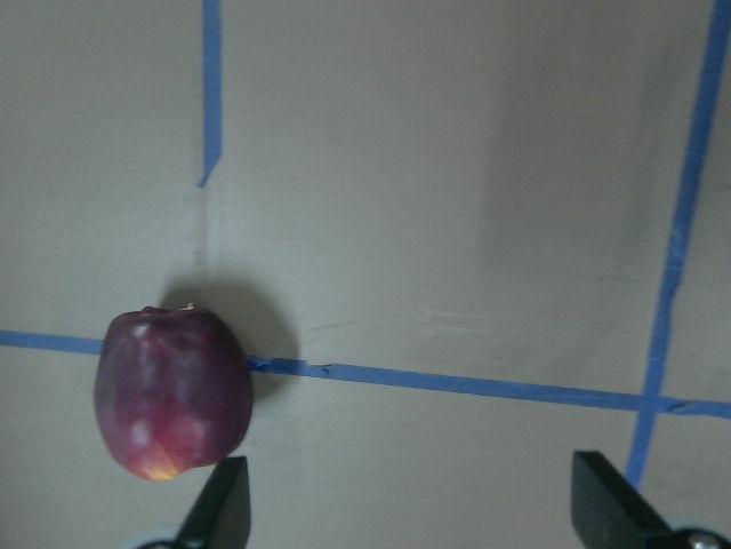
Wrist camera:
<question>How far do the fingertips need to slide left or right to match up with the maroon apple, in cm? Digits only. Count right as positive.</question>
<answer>-10.3</answer>
